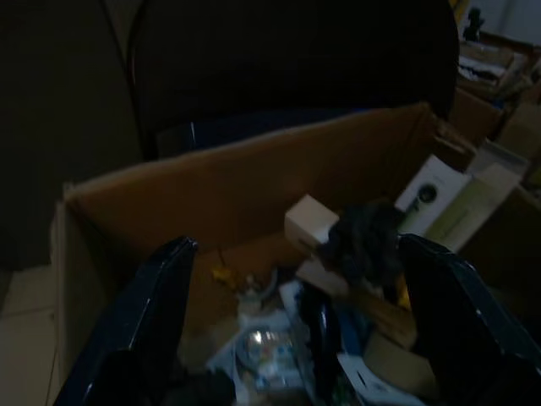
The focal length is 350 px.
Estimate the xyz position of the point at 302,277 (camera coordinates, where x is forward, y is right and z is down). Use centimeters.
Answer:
(40.2, 3.2, 8.5)

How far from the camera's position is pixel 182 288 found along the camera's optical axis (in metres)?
0.09

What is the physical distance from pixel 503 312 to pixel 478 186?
0.37 m

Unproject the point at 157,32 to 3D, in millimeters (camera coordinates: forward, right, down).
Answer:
(388, -130, -191)

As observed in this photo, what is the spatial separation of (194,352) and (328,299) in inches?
6.64

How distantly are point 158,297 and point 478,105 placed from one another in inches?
43.52

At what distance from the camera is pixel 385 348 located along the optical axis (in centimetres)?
33.8

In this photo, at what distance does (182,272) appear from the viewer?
94 mm

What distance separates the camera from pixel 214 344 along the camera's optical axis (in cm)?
41.4

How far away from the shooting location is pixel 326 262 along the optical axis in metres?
0.40

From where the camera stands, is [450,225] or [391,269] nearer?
[391,269]

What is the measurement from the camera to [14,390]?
0.76m

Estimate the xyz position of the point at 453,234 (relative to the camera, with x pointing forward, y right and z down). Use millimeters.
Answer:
(405, 208, 36)

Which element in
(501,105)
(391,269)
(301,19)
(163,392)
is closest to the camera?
(163,392)

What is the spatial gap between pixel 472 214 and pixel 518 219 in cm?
4.4

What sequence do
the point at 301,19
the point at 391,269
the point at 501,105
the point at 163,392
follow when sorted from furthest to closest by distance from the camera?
the point at 501,105 → the point at 301,19 → the point at 391,269 → the point at 163,392

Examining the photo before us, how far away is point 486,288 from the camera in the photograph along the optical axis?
7.6 cm

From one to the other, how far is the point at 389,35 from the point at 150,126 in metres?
0.31

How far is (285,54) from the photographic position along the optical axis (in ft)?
1.35

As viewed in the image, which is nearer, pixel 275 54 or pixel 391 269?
pixel 391 269

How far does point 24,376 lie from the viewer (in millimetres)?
779

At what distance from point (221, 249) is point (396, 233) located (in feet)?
0.81

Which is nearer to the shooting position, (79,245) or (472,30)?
(79,245)
